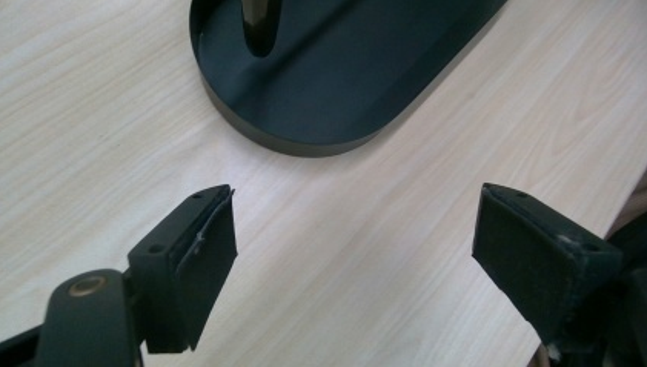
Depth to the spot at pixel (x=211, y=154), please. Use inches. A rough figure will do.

8in

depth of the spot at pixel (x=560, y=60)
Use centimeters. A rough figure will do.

29cm

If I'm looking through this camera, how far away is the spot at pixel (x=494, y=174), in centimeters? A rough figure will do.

25cm

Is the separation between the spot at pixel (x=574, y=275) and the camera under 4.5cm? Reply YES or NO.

NO

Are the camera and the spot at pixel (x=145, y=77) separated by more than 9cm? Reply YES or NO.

YES

